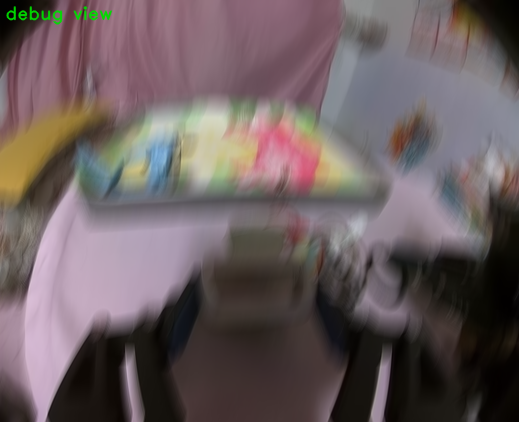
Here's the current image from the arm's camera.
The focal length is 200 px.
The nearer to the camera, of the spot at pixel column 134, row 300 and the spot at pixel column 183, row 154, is the spot at pixel column 134, row 300.
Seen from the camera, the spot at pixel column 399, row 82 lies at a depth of 31 in.
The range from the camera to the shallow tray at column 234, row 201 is 7 in.
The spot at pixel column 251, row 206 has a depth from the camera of 8 in.
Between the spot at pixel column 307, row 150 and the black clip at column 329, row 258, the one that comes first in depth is the black clip at column 329, row 258.
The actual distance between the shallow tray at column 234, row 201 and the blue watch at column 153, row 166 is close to 3 in.
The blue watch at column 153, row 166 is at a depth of 5 in.
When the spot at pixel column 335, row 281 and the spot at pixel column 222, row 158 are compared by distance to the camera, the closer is the spot at pixel column 335, row 281.
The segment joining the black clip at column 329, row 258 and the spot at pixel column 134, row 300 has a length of 6 in.
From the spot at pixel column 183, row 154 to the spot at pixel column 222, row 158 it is 2 in.
